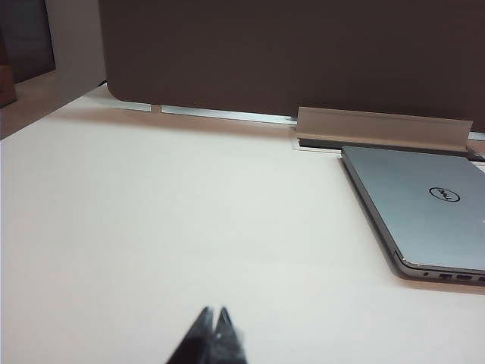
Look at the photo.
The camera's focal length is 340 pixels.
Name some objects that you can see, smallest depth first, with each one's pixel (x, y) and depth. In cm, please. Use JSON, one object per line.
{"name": "silver laptop", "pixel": [428, 209], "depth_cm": 45.3}
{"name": "dark desk divider panel", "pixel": [423, 58], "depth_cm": 71.8}

